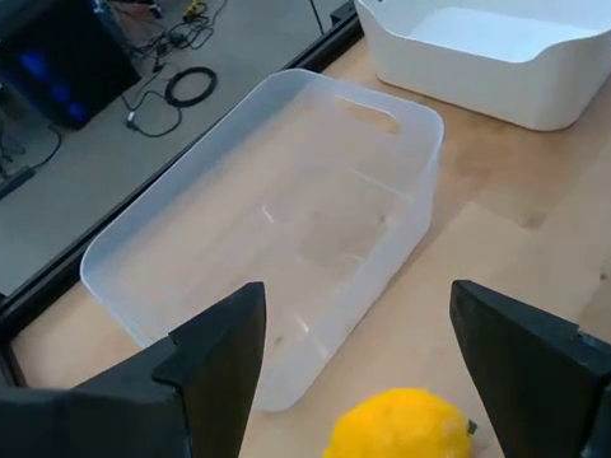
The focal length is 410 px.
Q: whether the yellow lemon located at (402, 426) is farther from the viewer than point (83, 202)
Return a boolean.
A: false
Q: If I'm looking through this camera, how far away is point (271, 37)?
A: 83.2 in
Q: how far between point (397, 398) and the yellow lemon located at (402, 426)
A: 0.5 in
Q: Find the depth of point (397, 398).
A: 7.5 in
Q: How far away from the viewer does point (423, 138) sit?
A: 9.8 in
